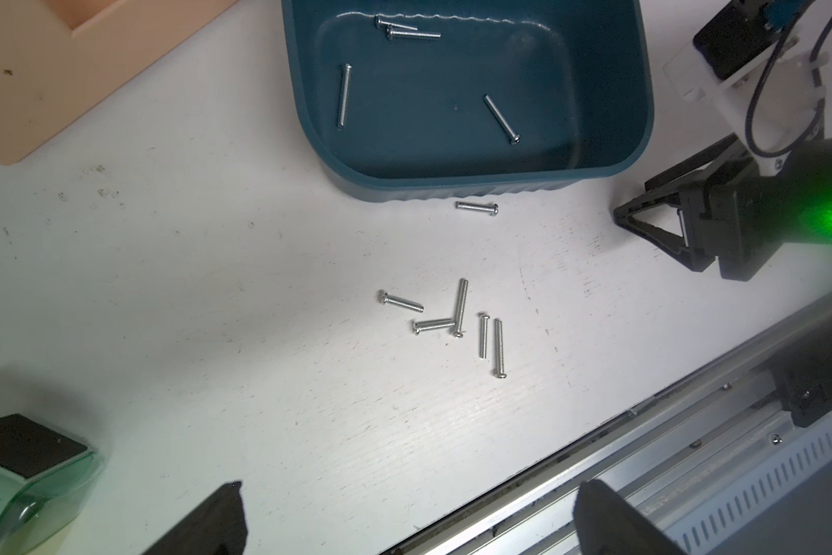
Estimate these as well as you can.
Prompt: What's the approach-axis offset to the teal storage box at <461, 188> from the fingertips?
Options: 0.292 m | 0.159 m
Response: 0.159 m

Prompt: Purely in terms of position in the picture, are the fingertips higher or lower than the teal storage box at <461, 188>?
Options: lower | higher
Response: lower

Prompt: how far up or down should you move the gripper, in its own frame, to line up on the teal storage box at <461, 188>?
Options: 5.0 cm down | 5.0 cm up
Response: 5.0 cm up

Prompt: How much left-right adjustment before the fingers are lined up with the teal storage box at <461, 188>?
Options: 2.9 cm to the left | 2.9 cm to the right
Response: 2.9 cm to the right

